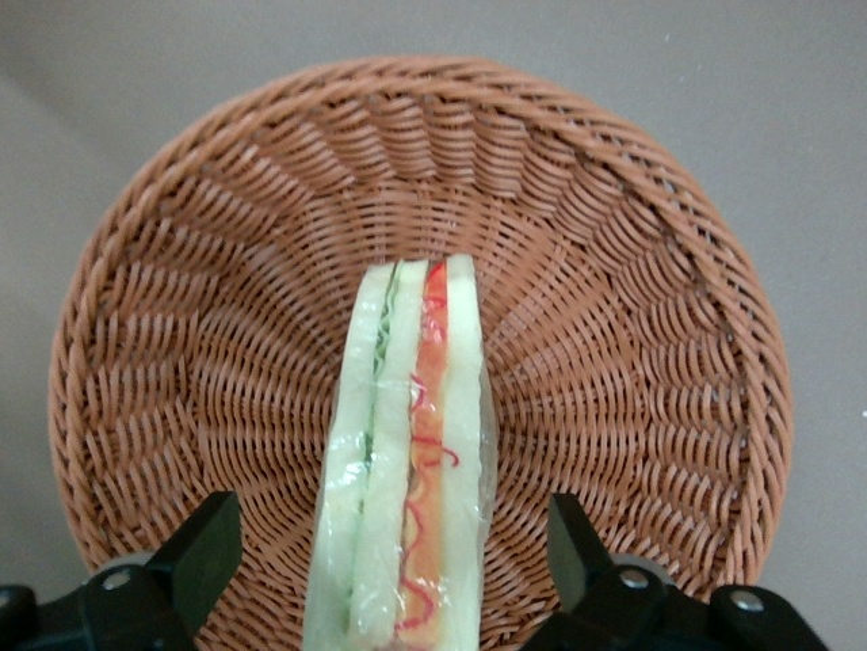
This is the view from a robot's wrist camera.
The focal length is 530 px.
[INFO] tool-frame move to the sandwich seen at (x=407, y=461): right 0.1 inches, up 0.5 inches and forward 0.1 inches
[INFO] tool-frame move to the reddish-brown wicker basket seen at (x=637, y=271): right 3.7 inches, up 2.7 inches and forward 2.5 inches
